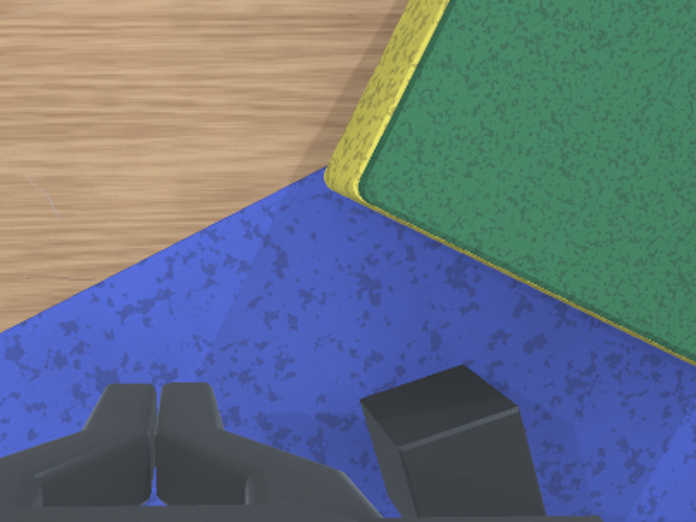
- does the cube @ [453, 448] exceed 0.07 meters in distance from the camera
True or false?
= true
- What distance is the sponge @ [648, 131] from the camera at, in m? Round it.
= 0.15
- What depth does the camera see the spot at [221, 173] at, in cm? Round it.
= 16
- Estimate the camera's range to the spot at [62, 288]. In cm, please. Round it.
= 15
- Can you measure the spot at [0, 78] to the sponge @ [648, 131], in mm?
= 132
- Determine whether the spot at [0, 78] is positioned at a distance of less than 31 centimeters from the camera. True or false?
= true
